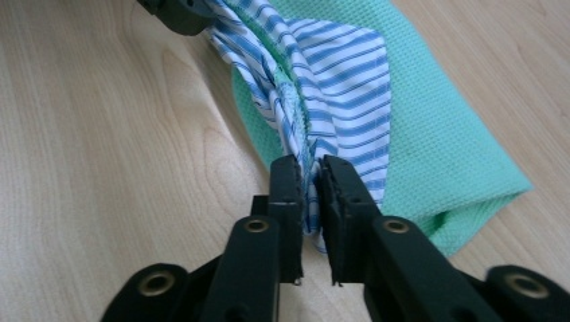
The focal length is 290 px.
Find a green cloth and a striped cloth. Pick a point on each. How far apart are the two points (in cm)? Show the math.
Green cloth: at (456, 179), depth ≈ 13.1 cm
Striped cloth: at (317, 101), depth ≈ 12.6 cm
Difference across the image ≈ 7.1 cm
Depth difference = 13.1 − 12.6 = 0.5 cm
Straight-line distance = √(difference across the image² + depth difference²) = √(7.1² + 0.5²) = 7.1 cm
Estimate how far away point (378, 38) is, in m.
0.158
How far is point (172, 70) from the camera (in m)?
0.164
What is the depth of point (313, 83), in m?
0.129
